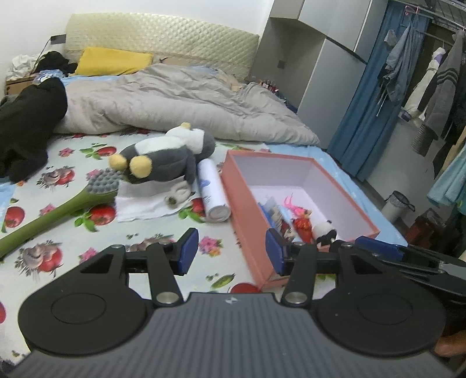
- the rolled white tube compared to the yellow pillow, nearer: the rolled white tube
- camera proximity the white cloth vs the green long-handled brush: the green long-handled brush
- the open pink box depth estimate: 463mm
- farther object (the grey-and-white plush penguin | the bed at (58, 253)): the grey-and-white plush penguin
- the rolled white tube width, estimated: 63mm
